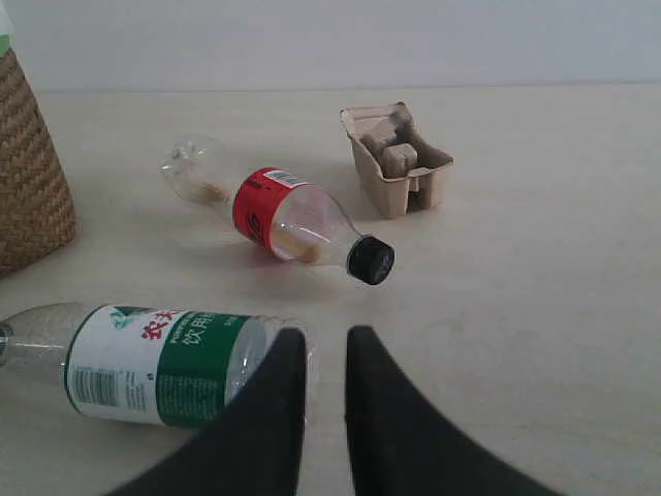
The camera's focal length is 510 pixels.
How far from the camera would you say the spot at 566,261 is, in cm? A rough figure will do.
~38 cm
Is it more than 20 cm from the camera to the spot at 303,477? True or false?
true
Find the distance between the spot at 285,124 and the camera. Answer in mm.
~608 mm
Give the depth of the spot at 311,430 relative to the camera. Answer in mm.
~292 mm
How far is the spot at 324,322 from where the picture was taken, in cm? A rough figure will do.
~35 cm
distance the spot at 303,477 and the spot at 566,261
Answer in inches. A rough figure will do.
~10 in
